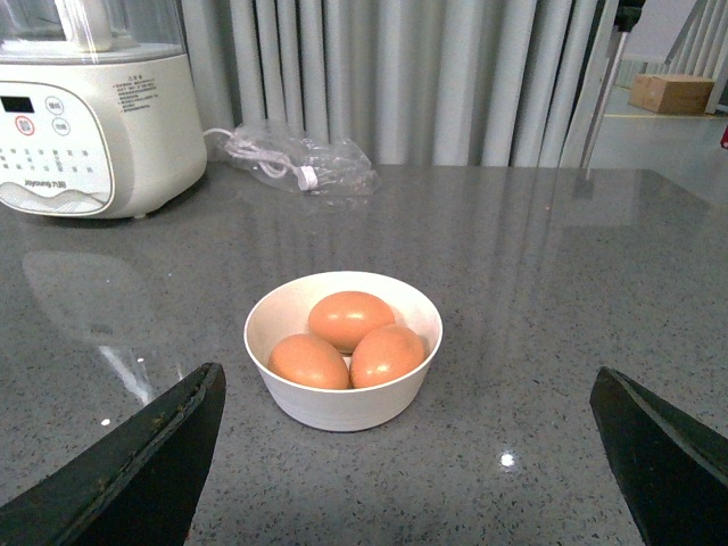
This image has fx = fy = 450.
how far is the topmost egg off the gripper centerline, left or right?
That's 0.021 m to the left.

how far is the bowl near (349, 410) off the gripper centerline, left or right?
That's 0.016 m to the left.

To aim straight at the bowl, how far up or down in the end effector's frame should the gripper travel?
I'd say 0.110 m down.

Let me know the depth of the bowl.
0.239 m or so.

